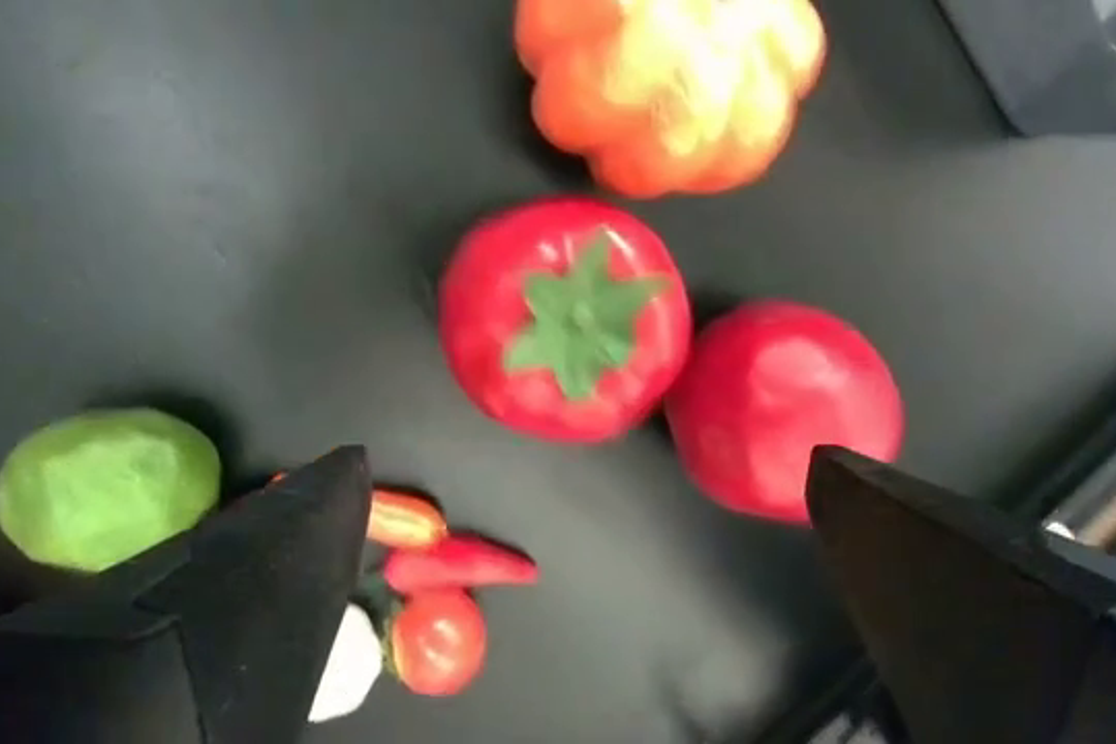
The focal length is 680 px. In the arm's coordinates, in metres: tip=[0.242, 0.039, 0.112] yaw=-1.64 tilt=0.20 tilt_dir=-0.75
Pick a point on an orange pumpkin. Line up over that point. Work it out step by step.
Orange pumpkin: at (676, 79)
Going straight down, the gripper lands at: (549, 389)
Gap right in the picture ≈ 0.030 m
Gap up in the picture ≈ 0.076 m
Picture right, in the arm's axes = (cos(yaw), sin(yaw)) = (cos(-1.64), sin(-1.64)) = (-0.069, -0.998)
Picture up, in the arm's axes = (-sin(yaw), cos(yaw)) = (0.998, -0.069)
Move = gap right · picture right + gap up · picture up = 0.030 · (-0.069, -0.998) + 0.076 · (0.998, -0.069) = (0.074, -0.035) m
Target = tip + move = (0.242, 0.039) + (0.074, -0.035) = (0.316, 0.004) m
Distance to move = √(0.074² + (-0.035)²) = 0.082 m
Lined up before moving (within 0.02 m)? 0.082 ≥ 0.02, so no
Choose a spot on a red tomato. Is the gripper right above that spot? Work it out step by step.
Red tomato: at (567, 327)
Going straight down, the gripper lands at: (549, 389)
Gap right in the picture ≈ 0.004 m
Gap up in the picture ≈ 0.016 m
Picture right, in the arm's axes = (cos(yaw), sin(yaw)) = (cos(-1.64), sin(-1.64)) = (-0.069, -0.998)
Picture up, in the arm's axes = (-sin(yaw), cos(yaw)) = (0.998, -0.069)
Move = gap right · picture right + gap up · picture up = 0.004 · (-0.069, -0.998) + 0.016 · (0.998, -0.069) = (0.016, -0.005) m
Target = tip + move = (0.242, 0.039) + (0.016, -0.005) = (0.258, 0.034) m
Distance to move = √(0.016² + (-0.005)²) = 0.017 m
Lined up (within 0.02 m)? 0.017 < 0.02, so yes
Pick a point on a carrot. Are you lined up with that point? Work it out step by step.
Carrot: at (406, 525)
Going straight down, the gripper lands at: (549, 389)
Gap right in the picture ≈ -0.041 m
Gap up in the picture ≈ -0.056 m
Picture right, in the arm's axes = (cos(yaw), sin(yaw)) = (cos(-1.64), sin(-1.64)) = (-0.069, -0.998)
Picture up, in the arm's axes = (-sin(yaw), cos(yaw)) = (0.998, -0.069)
Move = gap right · picture right + gap up · picture up = -0.041 · (-0.069, -0.998) + (-0.056) · (0.998, -0.069) = (-0.053, 0.045) m
Target = tip + move = (0.242, 0.039) + (-0.053, 0.045) = (0.189, 0.084) m
Distance to move = √((-0.053)² + 0.045²) = 0.070 m
Lined up (within 0.02 m)? 0.070 ≥ 0.02, so no
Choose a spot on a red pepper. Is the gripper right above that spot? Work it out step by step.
Red pepper: at (459, 565)
Going straight down, the gripper lands at: (549, 389)
Gap right in the picture ≈ -0.023 m
Gap up in the picture ≈ -0.072 m
Picture right, in the arm's axes = (cos(yaw), sin(yaw)) = (cos(-1.64), sin(-1.64)) = (-0.069, -0.998)
Picture up, in the arm's axes = (-sin(yaw), cos(yaw)) = (0.998, -0.069)
Move = gap right · picture right + gap up · picture up = -0.023 · (-0.069, -0.998) + (-0.072) · (0.998, -0.069) = (-0.070, 0.028) m
Target = tip + move = (0.242, 0.039) + (-0.070, 0.028) = (0.172, 0.067) m
Distance to move = √((-0.070)² + 0.028²) = 0.075 m
Lined up (within 0.02 m)? 0.075 ≥ 0.02, so no
